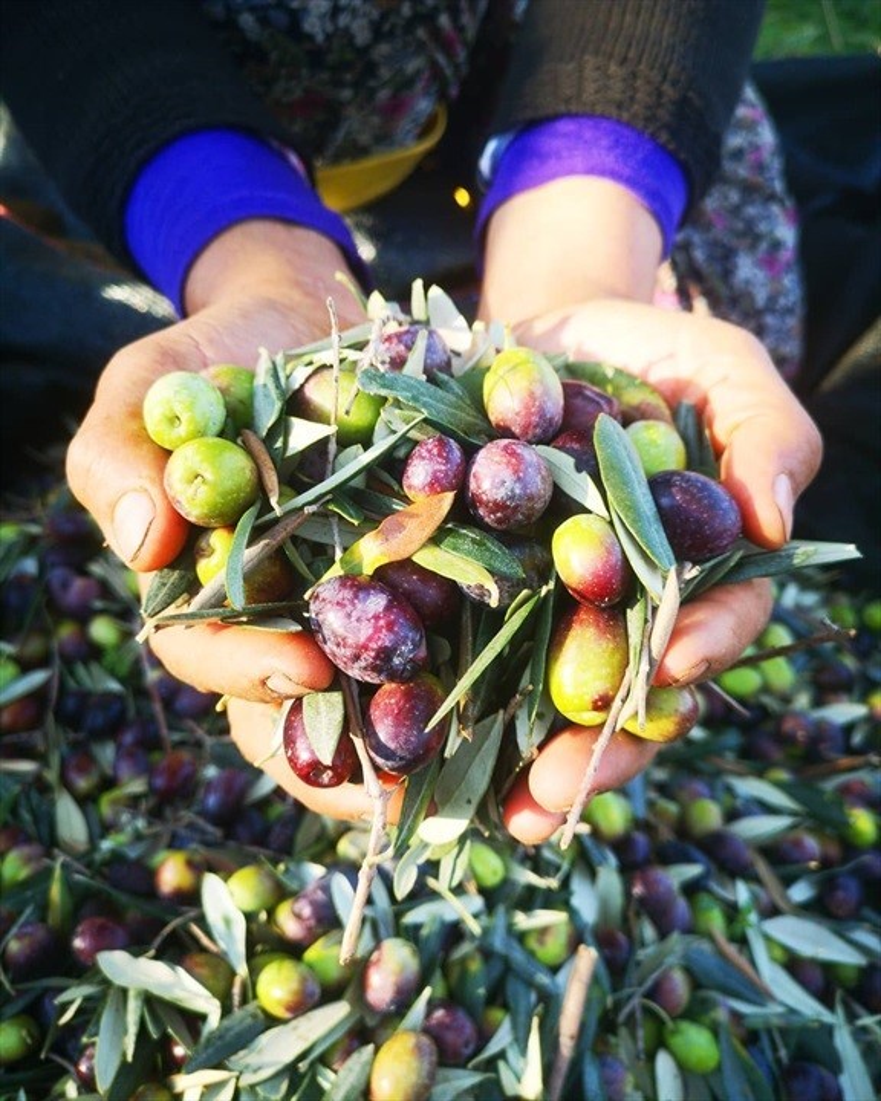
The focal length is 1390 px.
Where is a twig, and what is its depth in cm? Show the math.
Pixel: (373, 835)
Edges: (349, 679), (349, 961)
Apparent size = 961 - 679 = 282 px
True size ≈ 6.3 cm
Depth = focal length · true size / apparent size = 1390 · 6.3 / 282 = 31.1 cm
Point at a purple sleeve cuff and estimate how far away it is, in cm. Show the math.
Pixel: (217, 204)
Edges: (126, 216), (312, 188)
Apparent size = √((312 - 126)² + (216 - 188)²) = 188 px
True size ≈ 6.4 cm
Depth = focal length · true size / apparent size = 1390 · 6.4 / 188 = 47.3 cm
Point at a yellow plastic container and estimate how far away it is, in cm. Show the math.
Pixel: (375, 170)
Edges: (323, 199), (445, 127)
Apparent size = √((445 - 323)² + (199 - 127)²) = 142 px
True size ≈ 5.8 cm
Depth = focal length · true size / apparent size = 1390 · 5.8 / 142 = 56.8 cm
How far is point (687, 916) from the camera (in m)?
0.419
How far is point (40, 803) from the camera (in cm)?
42.3
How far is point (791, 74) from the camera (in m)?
0.694
